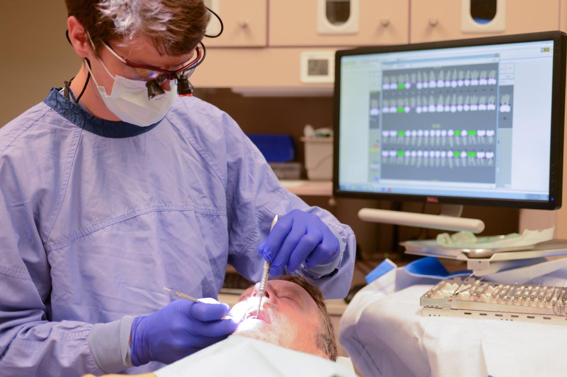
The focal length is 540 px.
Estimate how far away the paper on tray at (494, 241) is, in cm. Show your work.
Edge pixels: (436, 241), (553, 236)
Physical span ≈ 28.0 cm
Span in pixels = √((553 - 436)² + (241 - 236)²) = 117 px
Depth = focal length · physical span / span in pixels = 540 · 28.0 / 117 = 129.2 cm
